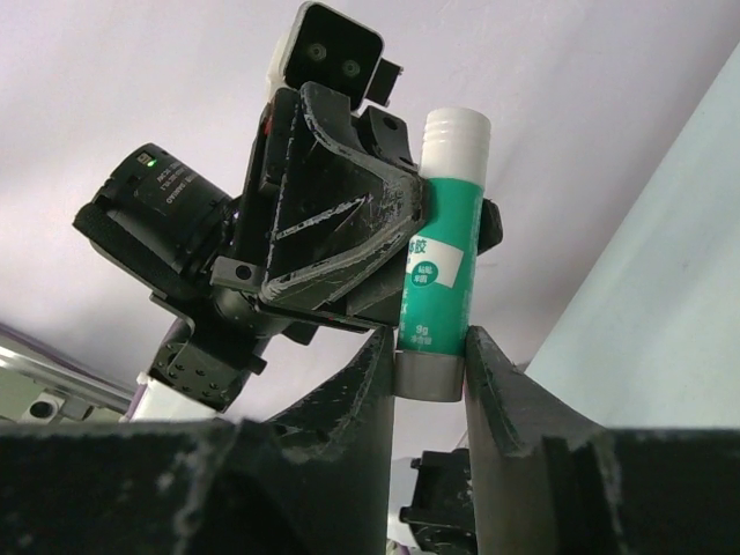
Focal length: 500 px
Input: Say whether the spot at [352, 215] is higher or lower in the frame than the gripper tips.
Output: Higher
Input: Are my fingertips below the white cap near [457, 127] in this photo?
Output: Yes
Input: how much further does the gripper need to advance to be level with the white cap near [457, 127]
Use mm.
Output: About 38mm
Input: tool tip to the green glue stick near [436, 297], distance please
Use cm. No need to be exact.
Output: About 2cm
